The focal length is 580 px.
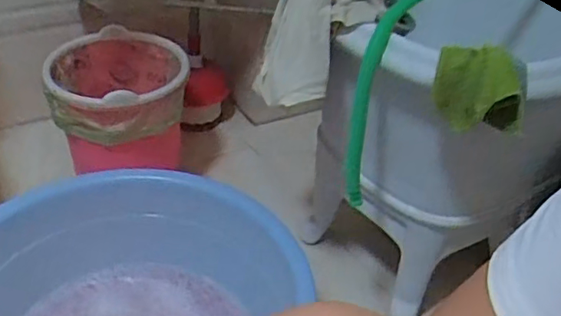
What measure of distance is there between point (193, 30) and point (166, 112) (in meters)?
0.303

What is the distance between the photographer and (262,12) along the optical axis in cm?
114.9

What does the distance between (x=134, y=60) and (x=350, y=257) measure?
58.2cm

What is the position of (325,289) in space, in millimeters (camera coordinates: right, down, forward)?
(82, 242, 1064)

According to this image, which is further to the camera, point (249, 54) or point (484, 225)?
point (249, 54)

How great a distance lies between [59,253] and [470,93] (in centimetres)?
65.6

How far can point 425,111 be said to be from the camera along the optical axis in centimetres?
72.6

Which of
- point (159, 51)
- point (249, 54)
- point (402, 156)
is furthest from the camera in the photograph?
point (249, 54)

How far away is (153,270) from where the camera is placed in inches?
37.97

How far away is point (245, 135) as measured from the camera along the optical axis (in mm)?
1469

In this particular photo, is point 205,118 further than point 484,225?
Yes

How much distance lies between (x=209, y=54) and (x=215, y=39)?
66 millimetres

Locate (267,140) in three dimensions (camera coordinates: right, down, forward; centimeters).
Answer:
(-3.4, -4.5, 149.3)

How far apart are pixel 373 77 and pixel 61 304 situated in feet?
1.951

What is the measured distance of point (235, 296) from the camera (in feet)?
3.015

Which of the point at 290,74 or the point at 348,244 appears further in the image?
the point at 348,244

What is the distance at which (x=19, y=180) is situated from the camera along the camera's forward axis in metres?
1.404

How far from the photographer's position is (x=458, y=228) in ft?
2.858

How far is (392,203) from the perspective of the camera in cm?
84.3

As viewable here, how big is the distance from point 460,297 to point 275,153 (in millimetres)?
957

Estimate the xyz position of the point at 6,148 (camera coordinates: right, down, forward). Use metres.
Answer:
(-0.636, -0.022, 1.338)

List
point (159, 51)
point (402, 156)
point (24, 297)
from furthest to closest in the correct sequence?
point (159, 51) → point (24, 297) → point (402, 156)

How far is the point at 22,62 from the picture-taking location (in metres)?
1.275
